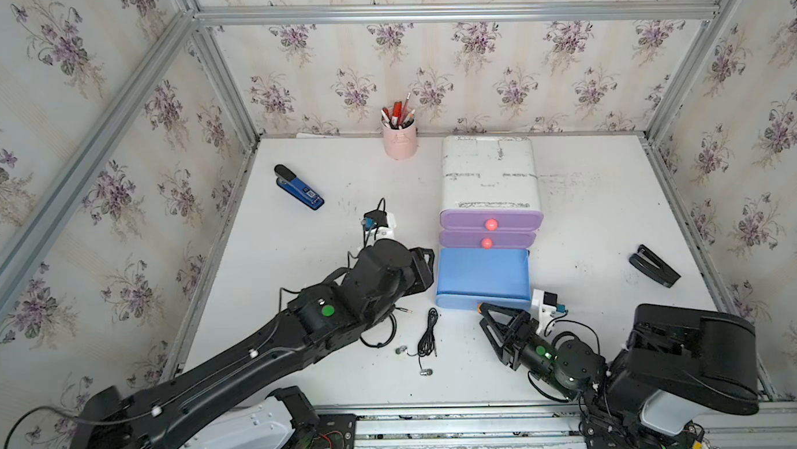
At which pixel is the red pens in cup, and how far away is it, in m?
(396, 118), 1.136 m
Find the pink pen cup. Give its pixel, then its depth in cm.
(401, 144), 113.6 cm
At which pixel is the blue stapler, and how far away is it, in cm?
(287, 180), 107.2 cm
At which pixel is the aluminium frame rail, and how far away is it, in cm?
(396, 14), 96.9 cm
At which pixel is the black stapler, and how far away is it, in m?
(645, 259), 0.953 m
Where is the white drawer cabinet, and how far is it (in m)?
(478, 171), 0.850 m
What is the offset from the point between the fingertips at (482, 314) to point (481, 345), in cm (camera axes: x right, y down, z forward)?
0.4, 8.2, 5.6
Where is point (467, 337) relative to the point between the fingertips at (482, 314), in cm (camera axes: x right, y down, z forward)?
-2.3, 7.1, 7.2
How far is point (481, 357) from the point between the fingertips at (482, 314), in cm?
11.1
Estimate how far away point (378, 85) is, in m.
1.148
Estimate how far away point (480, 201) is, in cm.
80.2
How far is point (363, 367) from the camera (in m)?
0.828
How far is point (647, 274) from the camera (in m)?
0.948
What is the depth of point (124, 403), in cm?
41.5
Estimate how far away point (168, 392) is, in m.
0.430
